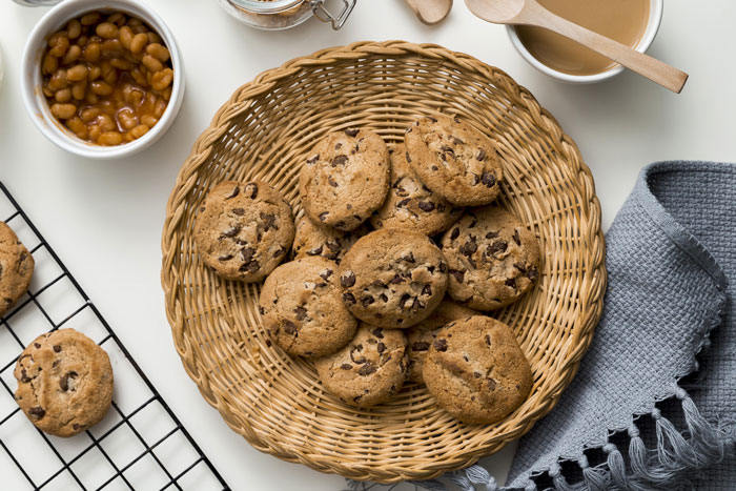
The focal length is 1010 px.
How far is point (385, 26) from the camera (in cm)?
71.1
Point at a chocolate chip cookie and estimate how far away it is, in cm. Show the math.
Position in the image: (477, 370)
Edge pixels: (443, 328), (511, 411)
Span in pixels = sqrt((511 - 443)**2 + (411 - 328)**2) = 107 px
Real span ~ 7.0 cm
Depth = focal length * real span / span in pixels = 1010 * 7.0 / 107 = 66.1 cm
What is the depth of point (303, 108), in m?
0.696
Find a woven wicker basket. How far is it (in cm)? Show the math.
Position in the image: (279, 158)
Edge pixels: (253, 445), (503, 73)
Span in pixels = sqrt((503 - 253)**2 + (445 - 73)**2) = 448 px
Real span ~ 30.4 cm
Depth = focal length * real span / span in pixels = 1010 * 30.4 / 448 = 68.5 cm
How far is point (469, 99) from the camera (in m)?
0.686
